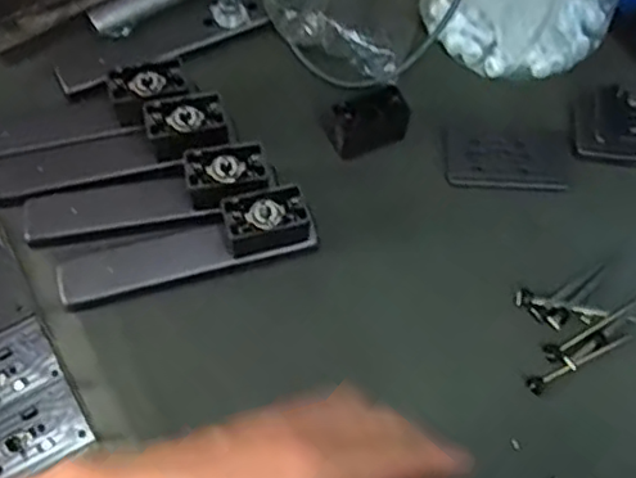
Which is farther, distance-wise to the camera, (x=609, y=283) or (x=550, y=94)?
(x=550, y=94)

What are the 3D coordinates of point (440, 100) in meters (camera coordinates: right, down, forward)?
(0.093, -0.105, 0.561)

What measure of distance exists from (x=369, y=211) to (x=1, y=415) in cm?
27.2

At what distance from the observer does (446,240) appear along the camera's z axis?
0.503 metres

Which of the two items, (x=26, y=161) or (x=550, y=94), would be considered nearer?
(x=26, y=161)

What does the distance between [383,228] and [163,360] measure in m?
0.171

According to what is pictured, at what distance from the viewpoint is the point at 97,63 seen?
1.782 ft

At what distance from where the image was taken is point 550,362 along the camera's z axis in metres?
0.464

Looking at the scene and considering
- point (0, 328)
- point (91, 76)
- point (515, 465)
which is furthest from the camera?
point (91, 76)

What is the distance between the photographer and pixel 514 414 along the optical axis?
1.485 feet

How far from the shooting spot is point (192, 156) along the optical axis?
477mm

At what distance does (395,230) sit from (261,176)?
0.331 ft

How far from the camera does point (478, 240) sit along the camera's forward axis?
50.2 centimetres

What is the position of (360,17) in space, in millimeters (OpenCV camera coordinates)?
(34, -180, 601)

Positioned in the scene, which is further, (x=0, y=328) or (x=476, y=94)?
(x=476, y=94)

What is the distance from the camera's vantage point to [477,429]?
448mm

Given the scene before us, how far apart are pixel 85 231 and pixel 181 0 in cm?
20.0

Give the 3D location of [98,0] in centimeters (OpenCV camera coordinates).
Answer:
(-16.6, -18.0, 56.2)

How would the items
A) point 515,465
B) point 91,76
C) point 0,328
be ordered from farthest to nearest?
point 91,76 > point 0,328 > point 515,465

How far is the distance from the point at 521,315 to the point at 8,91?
39.3 centimetres

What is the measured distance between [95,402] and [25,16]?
29.0 cm

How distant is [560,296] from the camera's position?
48.6 cm

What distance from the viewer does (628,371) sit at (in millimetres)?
466
